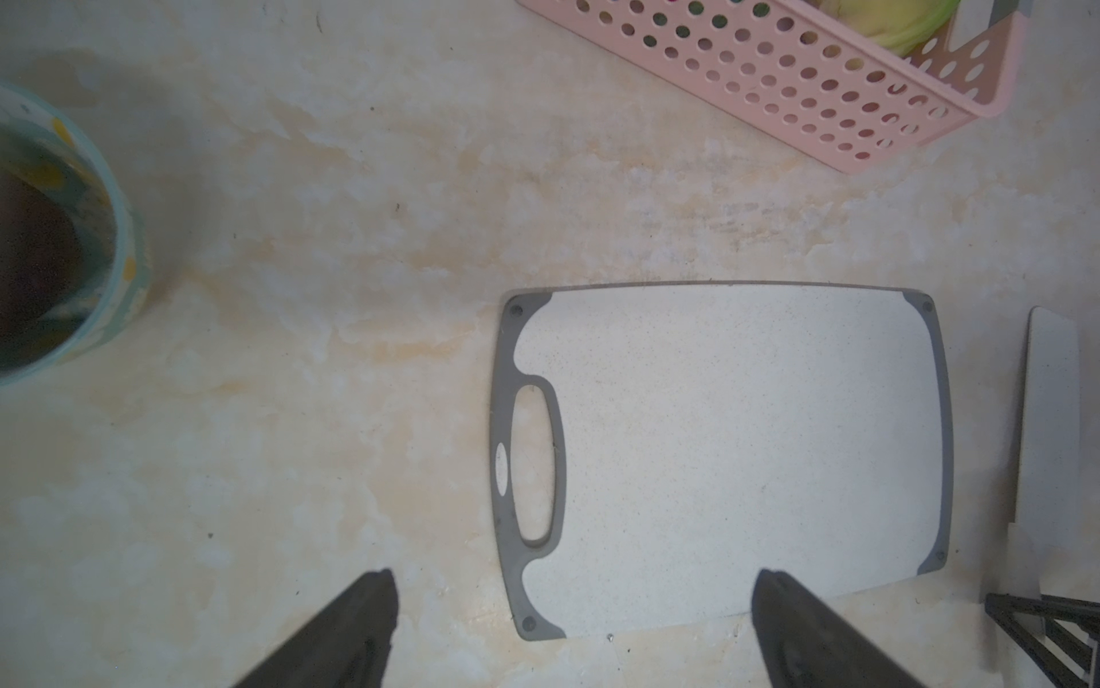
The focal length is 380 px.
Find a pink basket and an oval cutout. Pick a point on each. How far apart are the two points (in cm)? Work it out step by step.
Pink basket: pixel (769, 58), depth ≈ 21.3 cm
Oval cutout: pixel (533, 440), depth ≈ 23.3 cm
Offset across the image ≈ 24.2 cm
Depth offset = 23.3 - 21.3 = 2.0 cm
Total distance = sqrt(offset across the image^2 + depth offset^2) = sqrt(24.2^2 + 2.0^2) = 24.3 cm
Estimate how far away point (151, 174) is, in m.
0.200
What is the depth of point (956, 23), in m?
0.236
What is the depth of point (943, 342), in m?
0.298
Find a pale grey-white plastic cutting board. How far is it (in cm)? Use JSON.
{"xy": [750, 409], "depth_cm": 26.2}
